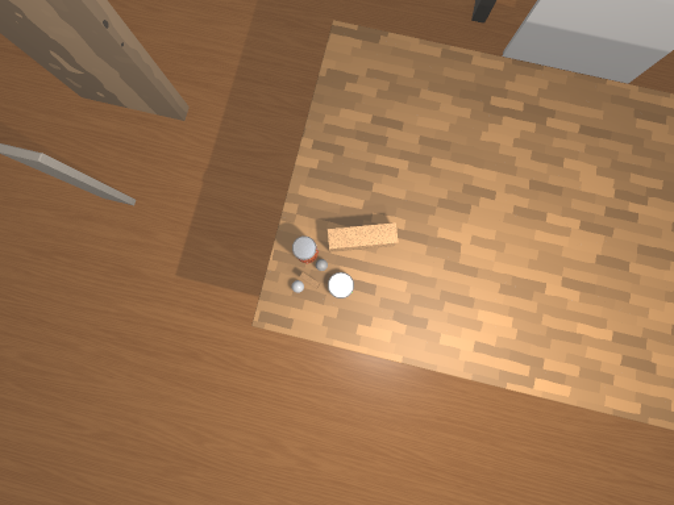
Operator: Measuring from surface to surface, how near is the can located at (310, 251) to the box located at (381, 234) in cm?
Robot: approx. 3.7 centimetres
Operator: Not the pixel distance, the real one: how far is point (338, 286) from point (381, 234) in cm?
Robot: approx. 21.0 centimetres
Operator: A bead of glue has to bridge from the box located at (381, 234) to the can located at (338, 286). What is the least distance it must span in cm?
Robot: approx. 7.1 centimetres
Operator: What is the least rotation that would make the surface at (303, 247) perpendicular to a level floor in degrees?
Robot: approx. 90 degrees
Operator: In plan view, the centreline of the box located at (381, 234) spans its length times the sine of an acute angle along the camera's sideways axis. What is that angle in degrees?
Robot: approx. 85 degrees
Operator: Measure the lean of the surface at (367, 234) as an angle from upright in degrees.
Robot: approx. 90 degrees
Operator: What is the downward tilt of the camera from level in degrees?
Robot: approx. 82 degrees
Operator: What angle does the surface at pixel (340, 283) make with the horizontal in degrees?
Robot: approx. 0 degrees
